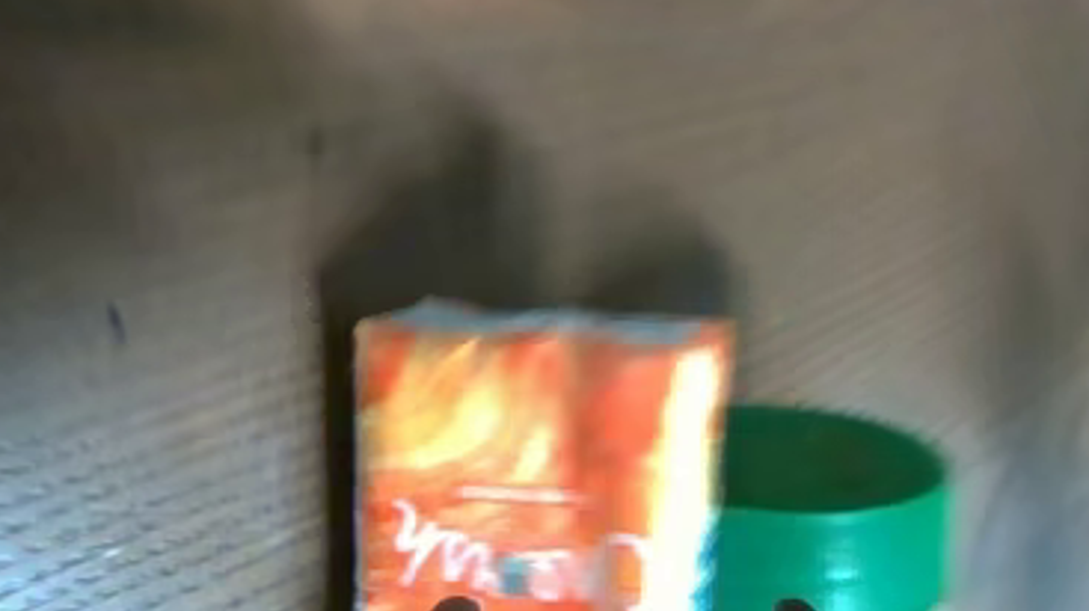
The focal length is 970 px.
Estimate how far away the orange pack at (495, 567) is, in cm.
14.1
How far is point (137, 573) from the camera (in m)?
0.134
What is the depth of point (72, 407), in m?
0.125
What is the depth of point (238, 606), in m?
0.146
